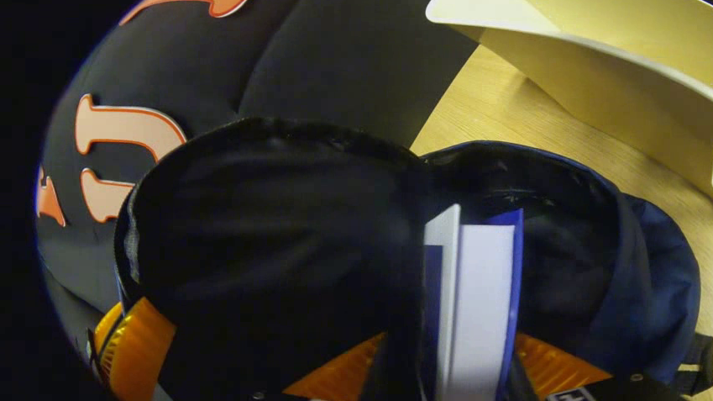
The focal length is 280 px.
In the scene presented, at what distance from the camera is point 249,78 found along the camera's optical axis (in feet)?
1.038

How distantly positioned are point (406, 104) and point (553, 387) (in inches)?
18.09

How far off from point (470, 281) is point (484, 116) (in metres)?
0.332

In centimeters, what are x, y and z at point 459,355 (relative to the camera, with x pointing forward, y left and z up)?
(7.0, -3.1, -5.8)

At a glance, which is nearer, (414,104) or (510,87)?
(510,87)

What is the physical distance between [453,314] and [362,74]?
40.3 cm

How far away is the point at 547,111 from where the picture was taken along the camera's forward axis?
23.3 centimetres

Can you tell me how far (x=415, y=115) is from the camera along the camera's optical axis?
44.5 cm

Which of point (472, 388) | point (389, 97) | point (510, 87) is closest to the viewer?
point (472, 388)

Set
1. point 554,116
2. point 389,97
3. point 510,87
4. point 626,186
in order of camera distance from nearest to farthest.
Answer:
point 626,186
point 554,116
point 510,87
point 389,97

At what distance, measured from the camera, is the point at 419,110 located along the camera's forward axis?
44.2 cm

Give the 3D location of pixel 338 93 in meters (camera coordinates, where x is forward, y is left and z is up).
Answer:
(0.380, 0.035, 0.181)

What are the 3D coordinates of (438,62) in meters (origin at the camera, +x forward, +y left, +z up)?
(0.412, -0.128, 0.286)

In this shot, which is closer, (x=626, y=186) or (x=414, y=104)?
(x=626, y=186)

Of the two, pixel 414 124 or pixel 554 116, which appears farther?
pixel 414 124

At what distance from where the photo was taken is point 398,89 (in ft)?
1.349

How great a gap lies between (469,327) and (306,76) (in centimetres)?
39.0

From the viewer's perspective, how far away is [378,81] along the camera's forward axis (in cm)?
39.3

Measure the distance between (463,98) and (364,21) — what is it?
0.221 metres

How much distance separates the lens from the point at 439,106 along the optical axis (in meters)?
0.440

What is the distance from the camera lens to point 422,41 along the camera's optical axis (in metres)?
0.384

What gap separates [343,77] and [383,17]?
0.461ft

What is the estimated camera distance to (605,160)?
161 mm
